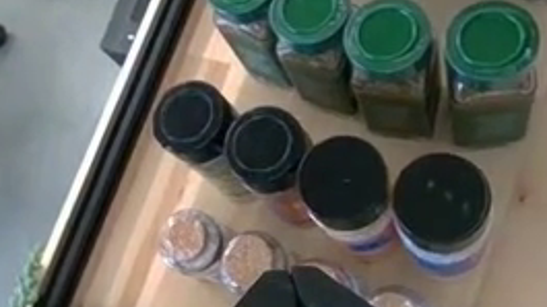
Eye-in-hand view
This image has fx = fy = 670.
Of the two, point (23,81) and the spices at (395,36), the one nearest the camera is the spices at (395,36).
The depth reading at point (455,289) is 15.8 inches.
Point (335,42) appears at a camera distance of 14.5 inches.
